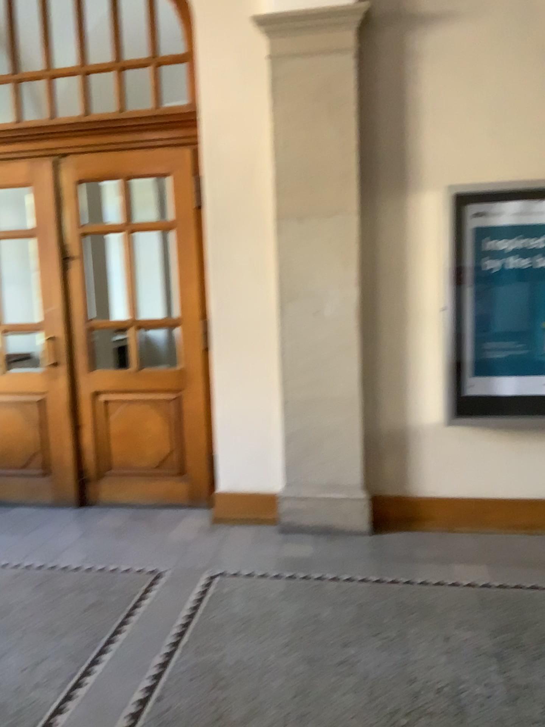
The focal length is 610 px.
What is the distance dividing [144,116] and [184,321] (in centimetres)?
147

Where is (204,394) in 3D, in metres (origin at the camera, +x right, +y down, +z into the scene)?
(-0.49, 0.29, 4.45)

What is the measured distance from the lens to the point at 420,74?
377 cm

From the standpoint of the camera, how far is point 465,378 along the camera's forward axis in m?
3.86

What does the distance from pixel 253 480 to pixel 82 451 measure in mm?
1398

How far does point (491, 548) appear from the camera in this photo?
3.76m

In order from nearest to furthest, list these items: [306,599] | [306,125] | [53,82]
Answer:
1. [306,599]
2. [306,125]
3. [53,82]

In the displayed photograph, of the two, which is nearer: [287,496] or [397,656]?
[397,656]

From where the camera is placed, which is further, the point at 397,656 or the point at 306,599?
the point at 306,599

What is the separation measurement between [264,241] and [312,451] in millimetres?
1413

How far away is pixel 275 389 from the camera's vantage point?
409 centimetres

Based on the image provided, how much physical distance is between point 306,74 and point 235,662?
10.8ft

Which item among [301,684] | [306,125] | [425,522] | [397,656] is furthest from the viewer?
[425,522]

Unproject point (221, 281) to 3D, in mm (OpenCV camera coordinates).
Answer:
(-337, -502, 4109)

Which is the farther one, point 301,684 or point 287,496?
point 287,496

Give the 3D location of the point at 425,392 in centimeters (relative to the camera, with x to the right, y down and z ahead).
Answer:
(99, 23, 391)

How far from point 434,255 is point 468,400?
3.09 feet

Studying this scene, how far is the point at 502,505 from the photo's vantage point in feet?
13.0

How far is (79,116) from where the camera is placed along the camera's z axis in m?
4.36

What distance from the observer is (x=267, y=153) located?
3855 millimetres

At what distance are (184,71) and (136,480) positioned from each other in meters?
3.00

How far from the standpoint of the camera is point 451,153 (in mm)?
3793

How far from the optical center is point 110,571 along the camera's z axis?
141 inches
